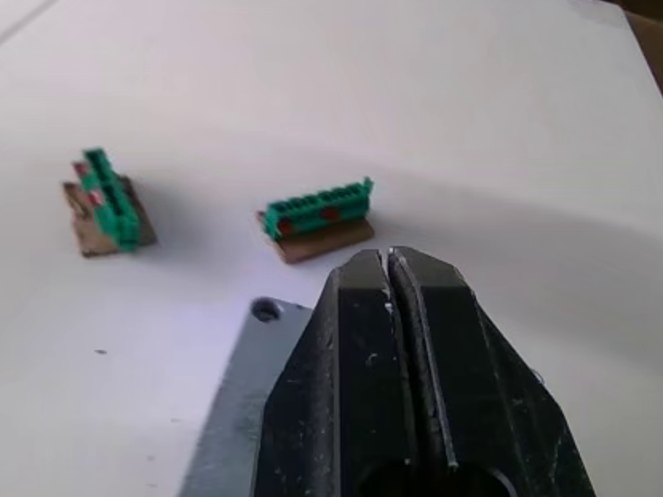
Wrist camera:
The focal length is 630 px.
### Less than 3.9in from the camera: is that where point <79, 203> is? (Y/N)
N

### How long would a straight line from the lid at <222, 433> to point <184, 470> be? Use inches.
2.2in

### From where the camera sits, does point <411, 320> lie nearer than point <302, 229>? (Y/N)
Y

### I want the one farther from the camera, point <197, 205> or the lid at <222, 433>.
point <197, 205>

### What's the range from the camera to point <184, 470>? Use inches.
7.3in

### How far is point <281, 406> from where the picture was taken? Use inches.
2.6in

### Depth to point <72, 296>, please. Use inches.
8.6in

